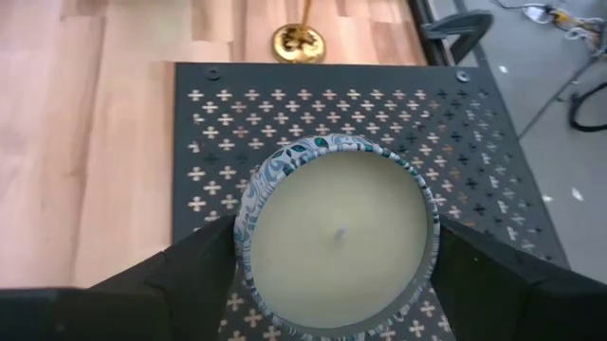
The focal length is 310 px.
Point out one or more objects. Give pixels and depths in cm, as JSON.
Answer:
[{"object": "candle", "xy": [338, 236], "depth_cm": 9.3}, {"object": "rack", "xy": [228, 123], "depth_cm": 17.4}]

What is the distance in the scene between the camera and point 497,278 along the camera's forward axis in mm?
70

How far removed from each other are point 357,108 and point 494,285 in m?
0.14

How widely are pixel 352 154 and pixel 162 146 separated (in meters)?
0.27

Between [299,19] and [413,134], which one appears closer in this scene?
[413,134]

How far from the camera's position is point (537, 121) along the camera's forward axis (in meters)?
1.55

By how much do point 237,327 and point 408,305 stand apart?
83 millimetres

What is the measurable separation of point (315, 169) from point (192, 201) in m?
0.09

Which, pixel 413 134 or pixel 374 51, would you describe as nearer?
pixel 413 134

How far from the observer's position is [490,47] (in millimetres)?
1690

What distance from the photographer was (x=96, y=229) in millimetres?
267

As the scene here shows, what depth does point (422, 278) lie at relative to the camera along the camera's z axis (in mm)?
95

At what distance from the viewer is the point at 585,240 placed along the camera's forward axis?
1345mm

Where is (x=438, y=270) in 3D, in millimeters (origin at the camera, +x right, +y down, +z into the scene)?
(42, 30, 93)

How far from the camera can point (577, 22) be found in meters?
1.87

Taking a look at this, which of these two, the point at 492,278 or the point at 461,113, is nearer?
the point at 492,278

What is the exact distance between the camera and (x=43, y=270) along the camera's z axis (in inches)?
9.84

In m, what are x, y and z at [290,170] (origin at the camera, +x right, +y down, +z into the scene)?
(-0.002, -0.001, 0.080)
